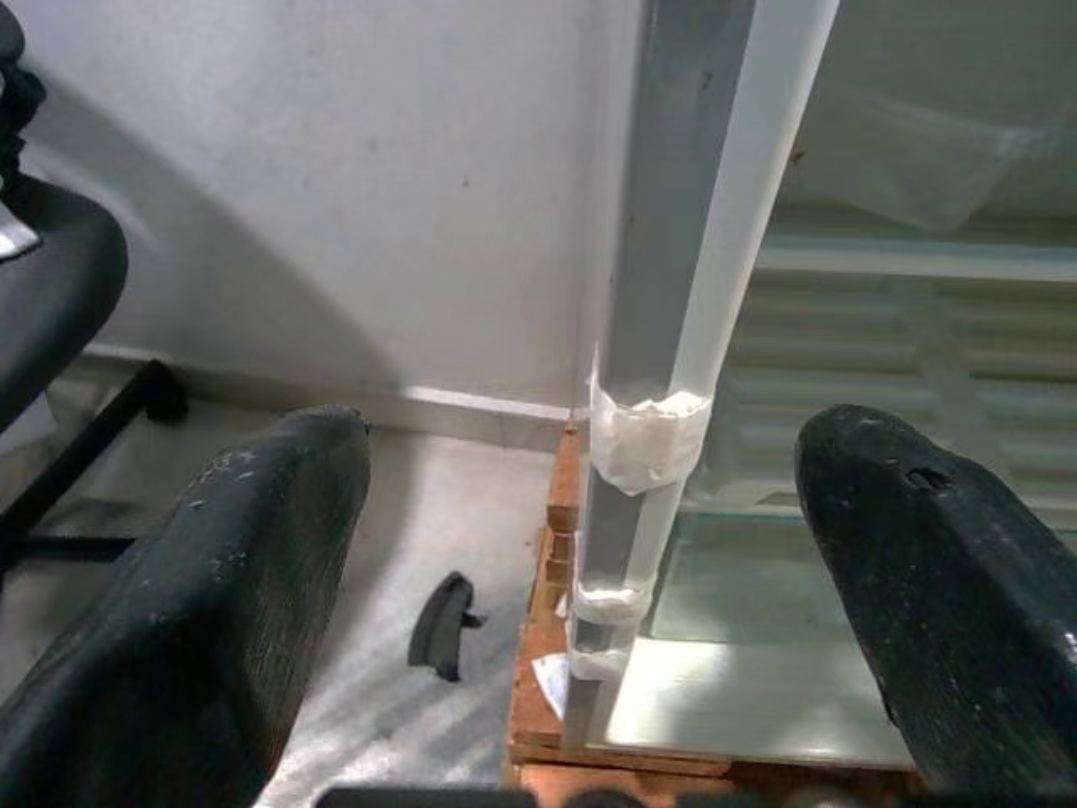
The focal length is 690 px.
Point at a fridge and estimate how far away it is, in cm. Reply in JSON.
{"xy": [707, 219], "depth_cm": 13.7}
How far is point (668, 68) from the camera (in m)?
0.114
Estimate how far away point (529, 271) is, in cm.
73.7
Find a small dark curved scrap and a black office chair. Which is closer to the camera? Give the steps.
Small dark curved scrap: at (441, 621), depth ≈ 80.7 cm
Black office chair: at (61, 320), depth ≈ 51.9 cm
Comparison: 51.9 < 80.7
Closer to the camera: black office chair
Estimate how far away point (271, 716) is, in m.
0.069
